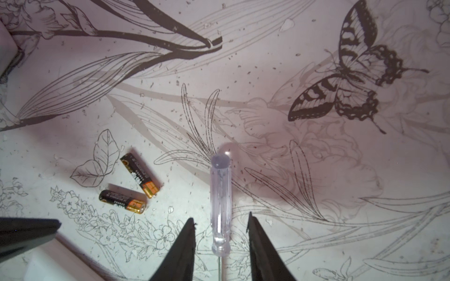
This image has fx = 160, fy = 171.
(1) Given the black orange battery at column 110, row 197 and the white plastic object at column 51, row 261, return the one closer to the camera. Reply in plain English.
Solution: The black orange battery is in front.
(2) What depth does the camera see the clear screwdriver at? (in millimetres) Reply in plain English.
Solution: Estimated at 136 mm.
